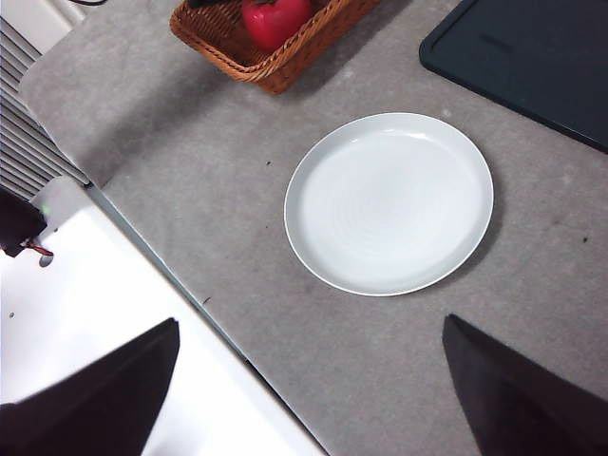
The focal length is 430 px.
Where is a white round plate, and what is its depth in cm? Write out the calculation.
Position in the image: (389, 199)
Edge pixels: (285, 204), (492, 204)
Size in pixels = 492 - 285 = 207 px
Physical size ≈ 18.3 cm
Distance = focal length · physical size / size in pixels = 430 · 18.3 / 207 = 38.0 cm
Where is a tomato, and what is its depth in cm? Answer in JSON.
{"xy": [271, 21], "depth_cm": 47.9}
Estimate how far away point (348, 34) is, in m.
0.509
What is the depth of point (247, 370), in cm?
37.1
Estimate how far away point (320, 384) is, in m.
0.346
